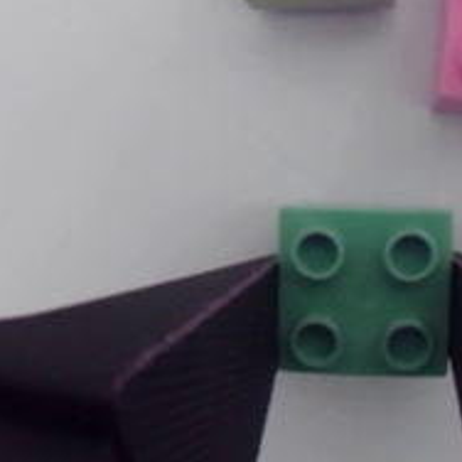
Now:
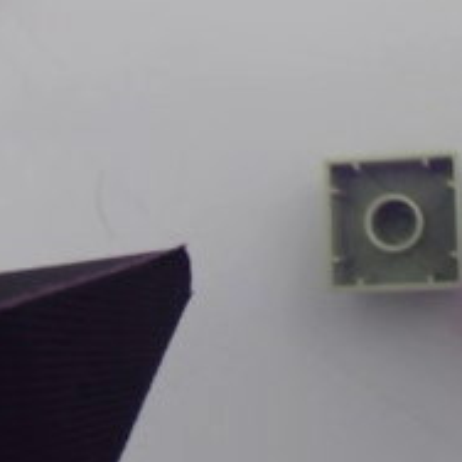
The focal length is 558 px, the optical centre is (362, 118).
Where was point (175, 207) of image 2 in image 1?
out of view
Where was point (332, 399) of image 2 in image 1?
[227, 155]
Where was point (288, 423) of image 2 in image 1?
[170, 191]
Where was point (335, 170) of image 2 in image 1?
out of view
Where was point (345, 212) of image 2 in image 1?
out of view
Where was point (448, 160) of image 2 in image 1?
out of view
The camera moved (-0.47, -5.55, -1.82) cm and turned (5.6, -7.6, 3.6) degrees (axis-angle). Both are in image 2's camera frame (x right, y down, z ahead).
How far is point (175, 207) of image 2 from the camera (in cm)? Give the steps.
Same point in image 1: out of view, so can't triangulate
Depth ≈ 15.8 cm
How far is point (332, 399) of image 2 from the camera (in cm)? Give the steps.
Same point in image 1: (227, 155)
Lens distortion: too large to triangulate
Depth ≈ 13.8 cm
